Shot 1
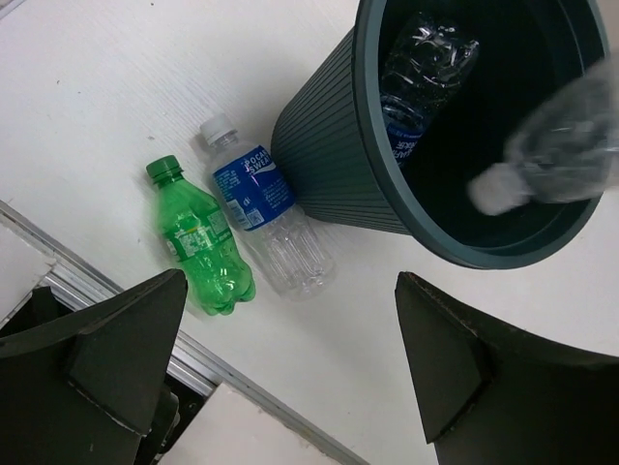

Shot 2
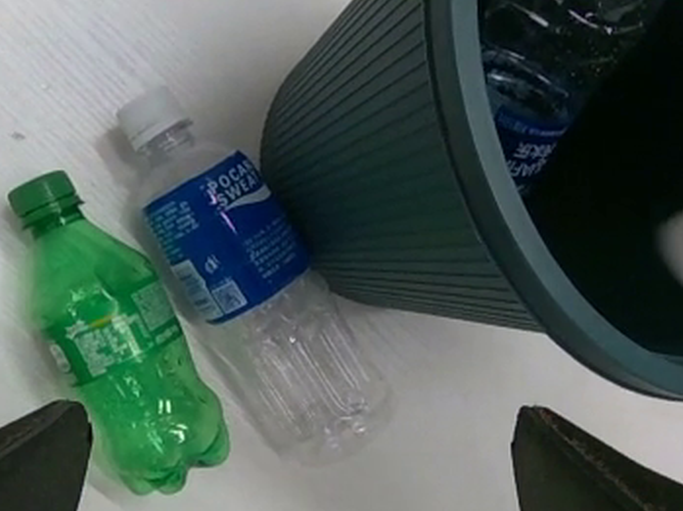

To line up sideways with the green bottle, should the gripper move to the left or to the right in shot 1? Left
